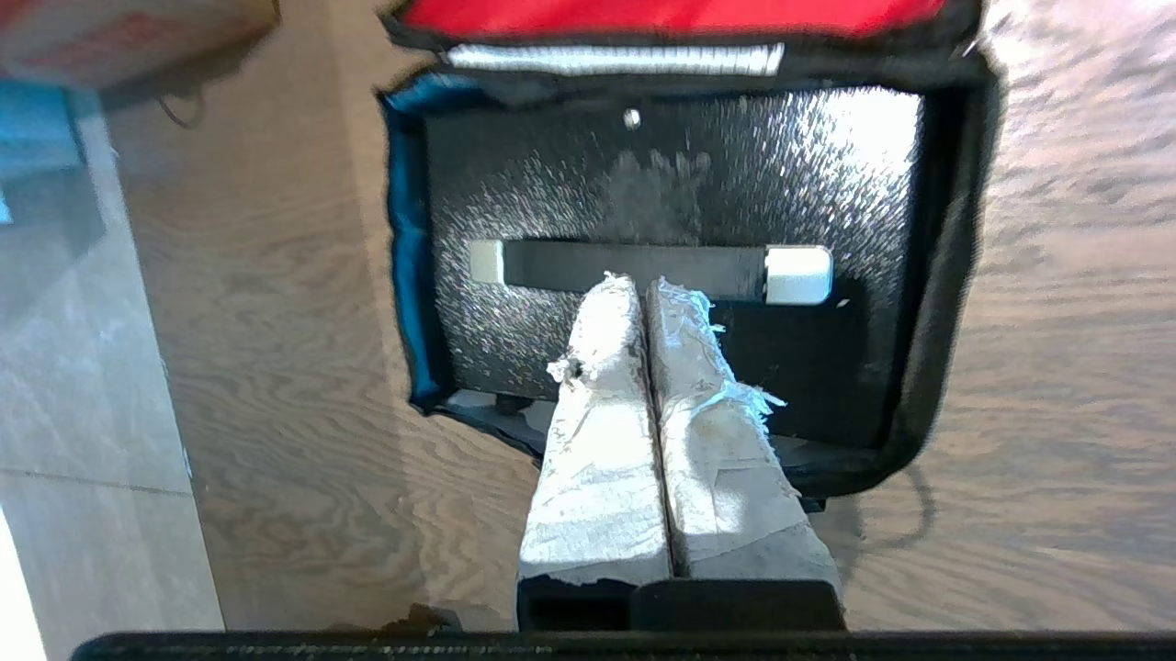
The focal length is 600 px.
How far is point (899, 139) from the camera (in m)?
0.254
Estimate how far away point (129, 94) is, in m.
0.657
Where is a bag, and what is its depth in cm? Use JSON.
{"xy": [650, 139], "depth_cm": 29.5}
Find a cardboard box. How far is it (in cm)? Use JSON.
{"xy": [75, 42], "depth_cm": 53.0}
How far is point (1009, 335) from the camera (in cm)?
37.2
